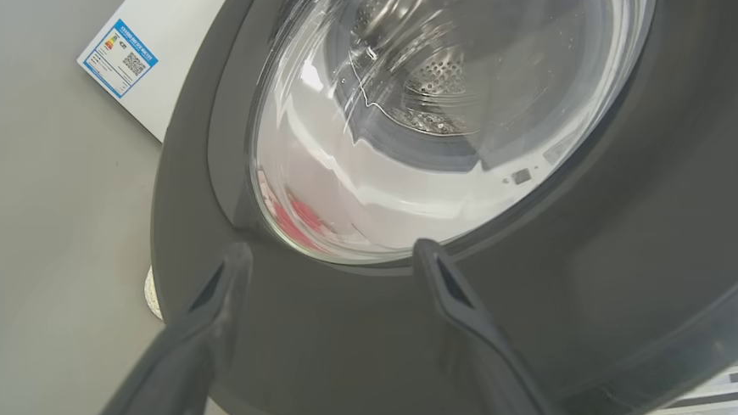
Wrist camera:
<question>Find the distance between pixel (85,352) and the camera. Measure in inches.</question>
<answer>18.3 in</answer>
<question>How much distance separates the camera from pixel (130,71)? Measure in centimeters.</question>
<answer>59.8 cm</answer>
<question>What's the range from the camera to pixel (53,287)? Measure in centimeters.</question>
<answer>45.4 cm</answer>
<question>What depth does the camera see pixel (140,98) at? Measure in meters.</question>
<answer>0.616 m</answer>
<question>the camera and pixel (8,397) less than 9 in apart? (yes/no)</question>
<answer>no</answer>
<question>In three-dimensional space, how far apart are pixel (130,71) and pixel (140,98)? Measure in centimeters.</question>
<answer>4.2 cm</answer>
